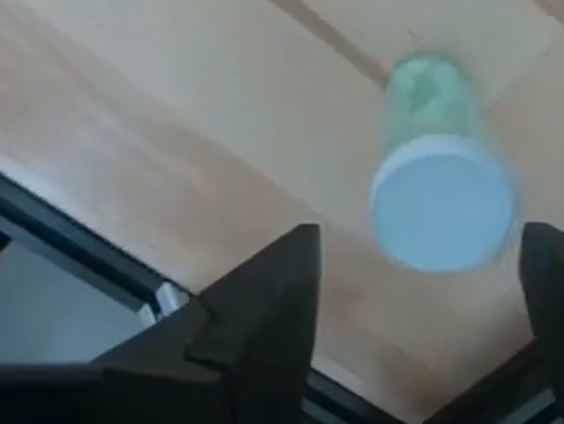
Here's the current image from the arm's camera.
**Any idea how wide the white cap seen at [443, 184] is? In cm, please.**
2.4

**Please report the distance between the lens and the white cap seen at [443, 184]. In cm, please.**
9.7

